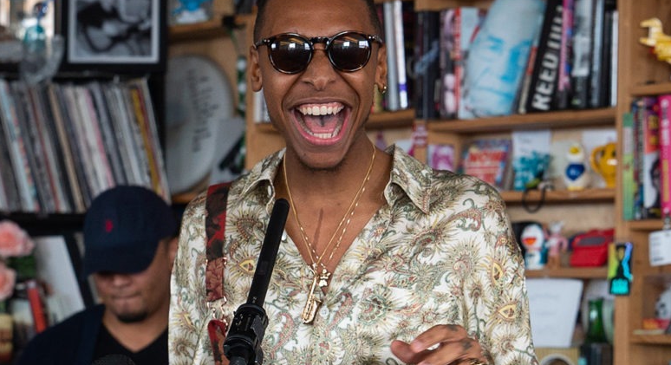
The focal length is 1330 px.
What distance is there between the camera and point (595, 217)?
3911mm

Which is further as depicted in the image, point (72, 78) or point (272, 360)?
point (72, 78)

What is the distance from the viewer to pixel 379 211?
1760 mm

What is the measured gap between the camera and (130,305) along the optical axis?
10.2 feet

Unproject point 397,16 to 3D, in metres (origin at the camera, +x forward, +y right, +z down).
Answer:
(3.95, 0.18, -0.49)

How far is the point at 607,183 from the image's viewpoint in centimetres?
372

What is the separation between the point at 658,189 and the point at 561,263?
19.3 inches

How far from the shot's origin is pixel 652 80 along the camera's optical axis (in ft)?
11.9

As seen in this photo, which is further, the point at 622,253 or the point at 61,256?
the point at 61,256

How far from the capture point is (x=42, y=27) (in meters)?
4.20

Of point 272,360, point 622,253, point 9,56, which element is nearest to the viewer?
point 272,360

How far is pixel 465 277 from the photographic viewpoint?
1663 mm

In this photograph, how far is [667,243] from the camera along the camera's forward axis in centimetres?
346

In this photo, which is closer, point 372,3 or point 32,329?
point 372,3

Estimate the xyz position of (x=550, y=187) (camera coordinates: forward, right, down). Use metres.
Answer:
(3.81, 0.61, 0.01)

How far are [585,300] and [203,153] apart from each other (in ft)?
4.78

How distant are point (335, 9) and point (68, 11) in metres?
2.76

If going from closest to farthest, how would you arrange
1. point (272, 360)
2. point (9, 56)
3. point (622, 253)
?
point (272, 360), point (622, 253), point (9, 56)

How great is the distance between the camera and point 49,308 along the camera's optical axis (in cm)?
424

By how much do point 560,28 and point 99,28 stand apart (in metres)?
1.55

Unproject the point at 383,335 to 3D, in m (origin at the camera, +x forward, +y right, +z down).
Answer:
(1.64, 0.06, 0.19)

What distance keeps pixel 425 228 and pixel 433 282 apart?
3.3 inches

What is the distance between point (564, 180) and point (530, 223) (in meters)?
0.16
